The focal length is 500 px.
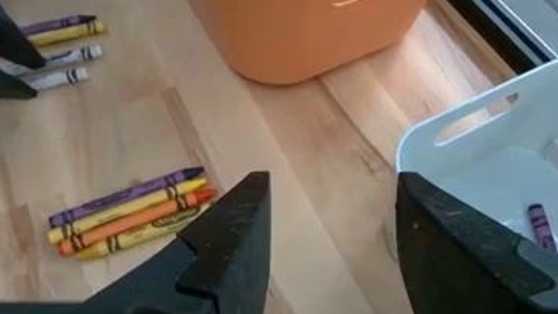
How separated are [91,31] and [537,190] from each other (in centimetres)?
32.6

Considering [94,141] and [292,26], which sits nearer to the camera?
[292,26]

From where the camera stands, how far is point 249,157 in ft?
1.05

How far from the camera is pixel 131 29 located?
37.5 centimetres

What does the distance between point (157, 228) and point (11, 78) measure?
0.13m

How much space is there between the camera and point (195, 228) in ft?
0.26

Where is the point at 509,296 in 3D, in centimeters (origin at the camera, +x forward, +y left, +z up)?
(6.3, -2.9, -1.8)

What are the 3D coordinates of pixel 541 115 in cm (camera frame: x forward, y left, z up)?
(28.7, -15.6, 2.4)

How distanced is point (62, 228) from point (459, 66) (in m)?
0.28

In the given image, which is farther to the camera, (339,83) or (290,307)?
(339,83)

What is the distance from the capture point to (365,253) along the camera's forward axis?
0.29 meters

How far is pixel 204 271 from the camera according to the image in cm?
6.6

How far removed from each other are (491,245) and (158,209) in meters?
0.24

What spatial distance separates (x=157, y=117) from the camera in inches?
13.18

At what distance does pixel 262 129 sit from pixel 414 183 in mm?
235

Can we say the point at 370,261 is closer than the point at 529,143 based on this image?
Yes

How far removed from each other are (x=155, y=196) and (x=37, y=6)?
20.3 centimetres

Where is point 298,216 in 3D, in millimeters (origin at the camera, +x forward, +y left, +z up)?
(300, -12, -35)

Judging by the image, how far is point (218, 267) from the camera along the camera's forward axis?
67mm

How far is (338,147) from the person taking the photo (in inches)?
12.75

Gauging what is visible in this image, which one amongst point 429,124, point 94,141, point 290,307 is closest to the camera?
point 429,124

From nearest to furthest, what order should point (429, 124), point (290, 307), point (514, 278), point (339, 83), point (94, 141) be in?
point (514, 278), point (429, 124), point (290, 307), point (94, 141), point (339, 83)

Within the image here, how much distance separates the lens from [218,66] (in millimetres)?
358
